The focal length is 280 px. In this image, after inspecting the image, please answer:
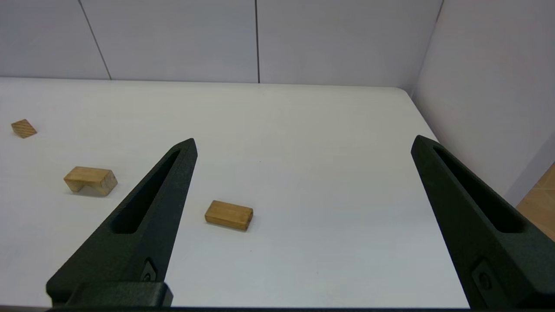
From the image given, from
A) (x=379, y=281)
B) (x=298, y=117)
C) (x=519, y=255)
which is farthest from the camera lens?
(x=298, y=117)

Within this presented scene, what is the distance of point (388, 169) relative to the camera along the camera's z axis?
0.425 meters

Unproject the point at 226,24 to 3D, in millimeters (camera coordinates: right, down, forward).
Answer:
(-106, -275, 577)

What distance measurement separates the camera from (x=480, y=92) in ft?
1.386

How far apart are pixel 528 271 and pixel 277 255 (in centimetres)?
27.2

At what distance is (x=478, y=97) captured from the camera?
427 mm

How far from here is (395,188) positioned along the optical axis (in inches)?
15.47

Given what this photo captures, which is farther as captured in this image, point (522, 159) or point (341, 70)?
point (341, 70)

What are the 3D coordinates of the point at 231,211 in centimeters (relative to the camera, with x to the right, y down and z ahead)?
(-5.8, 6.7, 34.4)

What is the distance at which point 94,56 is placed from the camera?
2.122 ft

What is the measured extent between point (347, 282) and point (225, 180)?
8.43 inches

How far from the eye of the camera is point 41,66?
0.675 m

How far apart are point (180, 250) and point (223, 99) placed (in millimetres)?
364

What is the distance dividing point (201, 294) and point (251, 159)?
215 millimetres

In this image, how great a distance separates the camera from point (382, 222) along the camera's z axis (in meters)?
0.349

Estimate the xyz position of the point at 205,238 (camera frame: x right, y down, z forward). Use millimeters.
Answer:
(-87, 98, 334)

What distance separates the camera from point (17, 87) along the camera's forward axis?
0.660 meters

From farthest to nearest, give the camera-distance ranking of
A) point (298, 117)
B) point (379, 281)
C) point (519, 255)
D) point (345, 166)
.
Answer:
point (298, 117), point (345, 166), point (379, 281), point (519, 255)

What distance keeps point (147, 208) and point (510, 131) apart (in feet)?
1.464

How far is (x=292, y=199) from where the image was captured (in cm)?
38.0

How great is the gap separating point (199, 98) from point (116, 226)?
1.852ft
